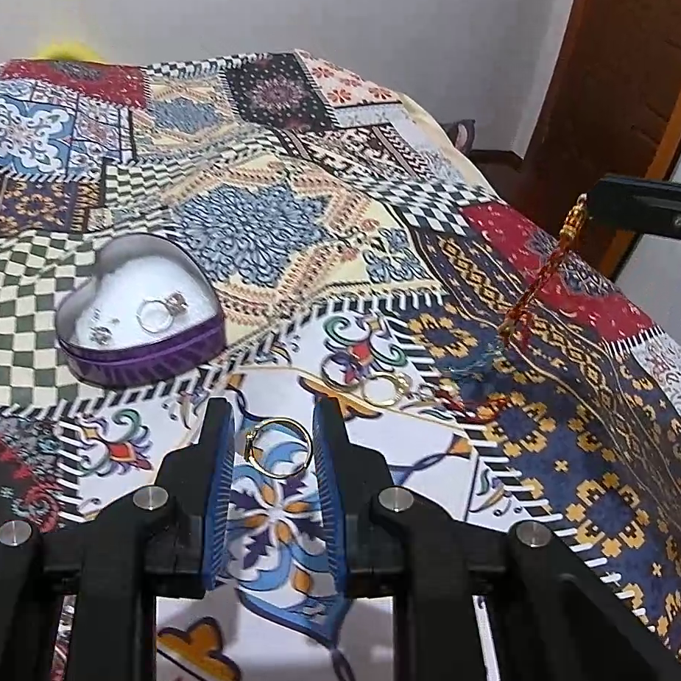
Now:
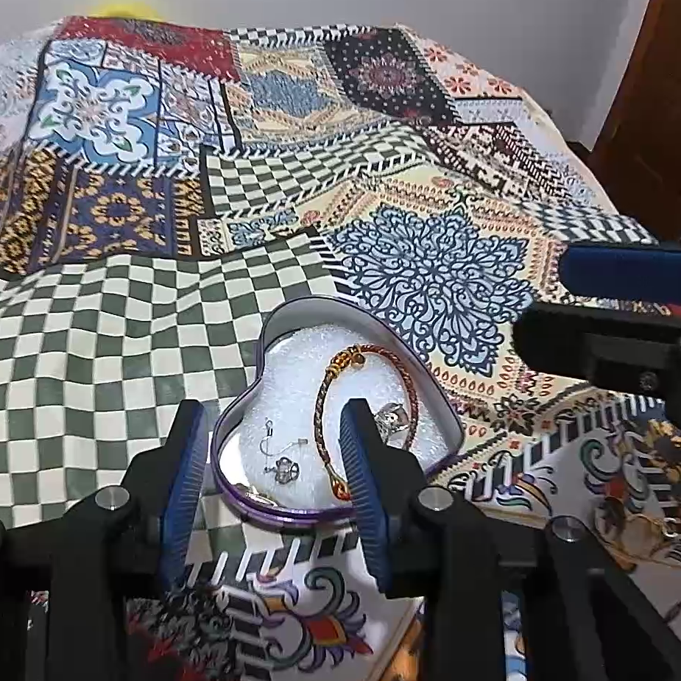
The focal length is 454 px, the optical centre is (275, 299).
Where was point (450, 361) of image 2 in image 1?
[246, 280]
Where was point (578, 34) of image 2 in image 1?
[501, 46]
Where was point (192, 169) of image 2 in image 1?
[94, 176]
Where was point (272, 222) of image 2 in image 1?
[143, 206]
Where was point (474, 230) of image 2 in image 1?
[291, 195]
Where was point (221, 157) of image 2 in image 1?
[118, 166]
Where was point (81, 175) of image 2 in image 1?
[10, 182]
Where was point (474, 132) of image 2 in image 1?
[350, 134]
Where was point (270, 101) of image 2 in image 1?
[169, 123]
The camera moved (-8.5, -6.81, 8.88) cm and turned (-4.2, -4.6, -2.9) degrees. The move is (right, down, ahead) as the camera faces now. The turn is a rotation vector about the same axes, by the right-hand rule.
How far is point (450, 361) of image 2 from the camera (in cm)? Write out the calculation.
In image 1: (246, 280)
Lens distortion: too large to triangulate
Depth ≈ 22.2 cm
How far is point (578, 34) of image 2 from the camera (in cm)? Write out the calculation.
In image 1: (501, 46)
Lens distortion: too large to triangulate
Depth ≈ 131.5 cm
